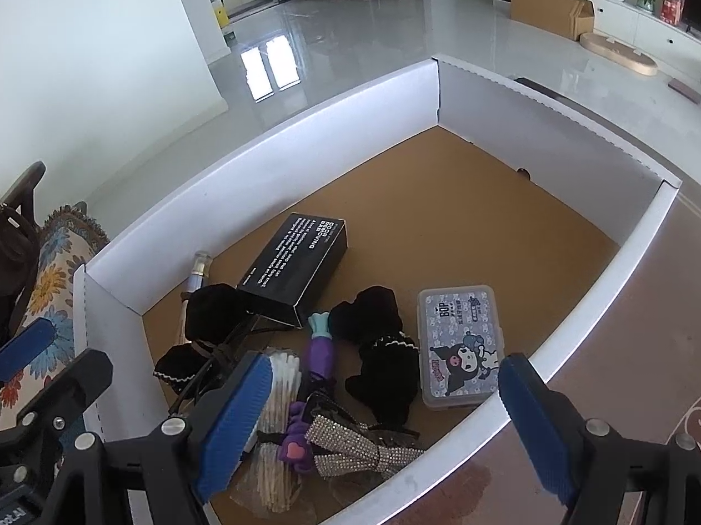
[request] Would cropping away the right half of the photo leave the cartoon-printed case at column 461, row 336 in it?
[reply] No.
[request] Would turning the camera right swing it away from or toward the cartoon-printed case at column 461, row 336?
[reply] Toward.
